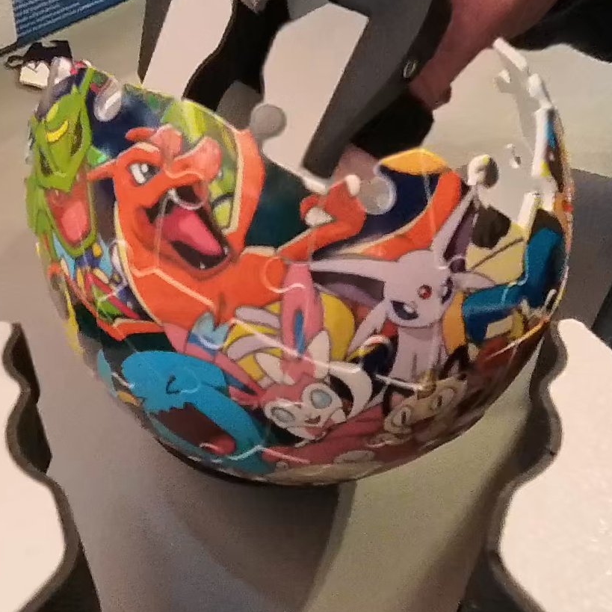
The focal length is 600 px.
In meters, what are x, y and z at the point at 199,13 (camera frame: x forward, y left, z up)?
(0.189, 0.033, 0.087)

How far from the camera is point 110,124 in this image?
0.331ft

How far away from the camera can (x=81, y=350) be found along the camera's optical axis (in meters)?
0.129

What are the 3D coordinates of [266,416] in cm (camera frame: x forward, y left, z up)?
(11.0, 0.8, -2.1)

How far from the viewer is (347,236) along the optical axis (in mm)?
94

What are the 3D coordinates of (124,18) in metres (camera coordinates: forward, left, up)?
(0.310, 0.092, 0.141)

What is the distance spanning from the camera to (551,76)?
38.7 centimetres

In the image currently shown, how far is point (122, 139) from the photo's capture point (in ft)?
0.327

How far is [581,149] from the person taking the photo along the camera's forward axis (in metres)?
0.351

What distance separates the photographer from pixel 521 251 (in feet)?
0.355

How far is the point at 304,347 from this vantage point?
10.2 cm

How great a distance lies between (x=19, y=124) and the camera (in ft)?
0.820
